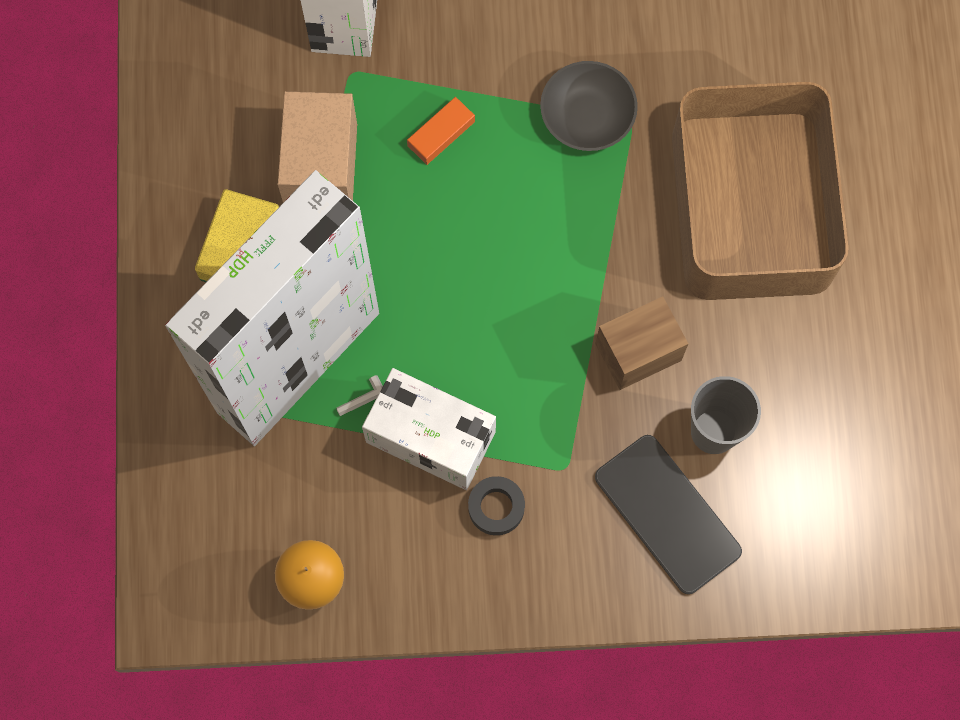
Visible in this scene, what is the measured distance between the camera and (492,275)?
73.72 inches

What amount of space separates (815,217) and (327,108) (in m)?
0.520

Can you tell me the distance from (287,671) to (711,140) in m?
0.935

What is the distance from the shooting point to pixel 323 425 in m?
1.830

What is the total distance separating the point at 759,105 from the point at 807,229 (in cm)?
14.0

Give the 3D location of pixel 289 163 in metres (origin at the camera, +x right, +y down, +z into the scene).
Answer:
(-0.192, -0.198, 1.818)

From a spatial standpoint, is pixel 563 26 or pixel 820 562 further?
pixel 563 26

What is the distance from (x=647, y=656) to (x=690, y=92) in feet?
2.800

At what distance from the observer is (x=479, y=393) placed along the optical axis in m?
1.839

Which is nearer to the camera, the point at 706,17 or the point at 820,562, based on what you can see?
the point at 820,562

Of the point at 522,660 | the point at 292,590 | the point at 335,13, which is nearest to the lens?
the point at 292,590

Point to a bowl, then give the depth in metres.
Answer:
(589, 105), 1.919 metres

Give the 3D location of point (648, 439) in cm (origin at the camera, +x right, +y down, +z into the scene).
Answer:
(17.0, 8.0, 181.9)

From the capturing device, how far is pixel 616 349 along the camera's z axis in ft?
5.858

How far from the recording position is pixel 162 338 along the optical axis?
185.5 centimetres

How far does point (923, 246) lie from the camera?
1882 mm

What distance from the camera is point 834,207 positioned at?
1.840 metres

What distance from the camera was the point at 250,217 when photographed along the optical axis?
1.852 m
